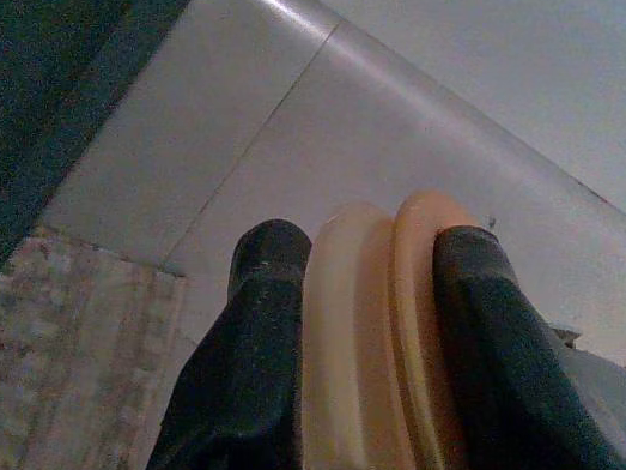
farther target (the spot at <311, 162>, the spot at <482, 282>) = The spot at <311, 162>
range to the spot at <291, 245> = 9.8 cm
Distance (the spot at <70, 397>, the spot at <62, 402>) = 1.2 cm
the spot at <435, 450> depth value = 6.1 cm
